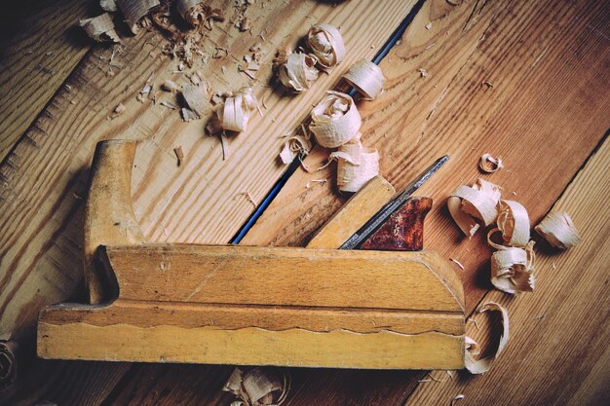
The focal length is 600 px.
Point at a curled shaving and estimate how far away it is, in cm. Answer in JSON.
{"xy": [474, 346], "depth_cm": 37.9}
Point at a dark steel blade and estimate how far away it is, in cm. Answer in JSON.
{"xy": [391, 206], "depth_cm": 32.9}
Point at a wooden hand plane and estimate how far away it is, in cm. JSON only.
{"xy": [260, 292], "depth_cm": 31.8}
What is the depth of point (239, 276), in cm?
31.7
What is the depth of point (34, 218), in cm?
37.1
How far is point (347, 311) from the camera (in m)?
0.320
